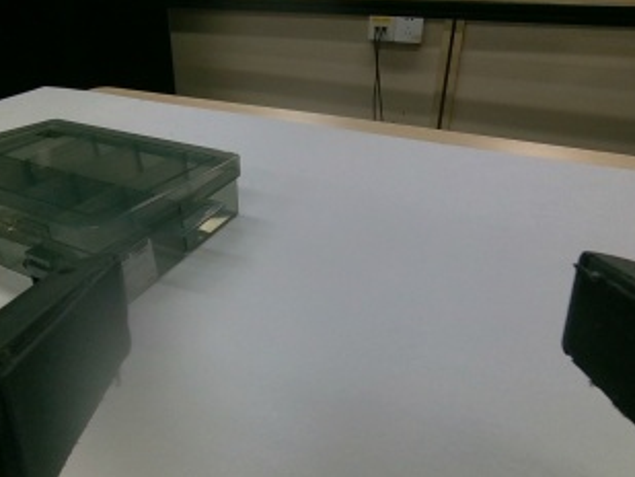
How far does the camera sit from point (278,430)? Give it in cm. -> The depth is 18 cm.
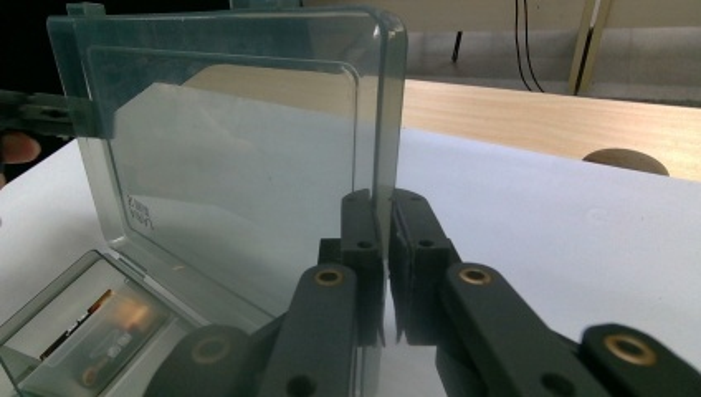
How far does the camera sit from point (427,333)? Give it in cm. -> The depth is 8 cm.
